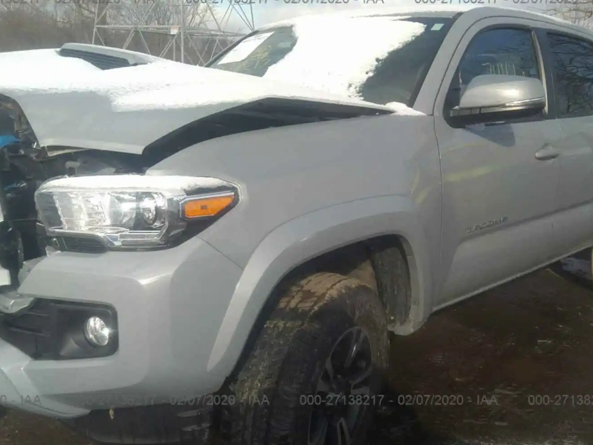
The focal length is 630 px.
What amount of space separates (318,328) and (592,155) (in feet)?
8.11

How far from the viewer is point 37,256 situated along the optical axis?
2.06 metres

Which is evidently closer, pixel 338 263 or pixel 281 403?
pixel 281 403

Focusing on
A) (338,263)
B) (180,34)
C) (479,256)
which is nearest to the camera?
(338,263)

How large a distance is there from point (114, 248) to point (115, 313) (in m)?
0.18

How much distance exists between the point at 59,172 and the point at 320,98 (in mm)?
911

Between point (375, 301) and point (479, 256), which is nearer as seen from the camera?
point (375, 301)

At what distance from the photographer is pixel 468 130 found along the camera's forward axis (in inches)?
112

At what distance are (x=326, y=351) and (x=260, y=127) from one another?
780mm

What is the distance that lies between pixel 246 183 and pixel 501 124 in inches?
64.6

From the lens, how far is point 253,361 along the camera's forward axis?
199 cm

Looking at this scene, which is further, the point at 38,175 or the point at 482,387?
the point at 482,387

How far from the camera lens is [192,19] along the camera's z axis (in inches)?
732

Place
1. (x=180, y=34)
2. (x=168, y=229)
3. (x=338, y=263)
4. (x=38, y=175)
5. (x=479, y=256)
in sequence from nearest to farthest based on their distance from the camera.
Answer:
(x=168, y=229) → (x=38, y=175) → (x=338, y=263) → (x=479, y=256) → (x=180, y=34)

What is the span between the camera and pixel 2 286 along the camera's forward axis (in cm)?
190

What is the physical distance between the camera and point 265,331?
2.03 m

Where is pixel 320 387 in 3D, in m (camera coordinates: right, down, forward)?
(0.08, 0.57, 2.17)

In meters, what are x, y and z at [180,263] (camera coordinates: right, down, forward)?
(-0.32, 0.11, 1.73)

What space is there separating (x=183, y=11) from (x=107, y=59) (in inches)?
583

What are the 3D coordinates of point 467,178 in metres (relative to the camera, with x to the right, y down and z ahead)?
(0.76, -0.19, 2.81)

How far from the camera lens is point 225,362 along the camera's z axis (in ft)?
6.10

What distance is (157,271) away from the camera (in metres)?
1.71

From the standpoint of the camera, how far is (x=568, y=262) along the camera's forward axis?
19.3 feet
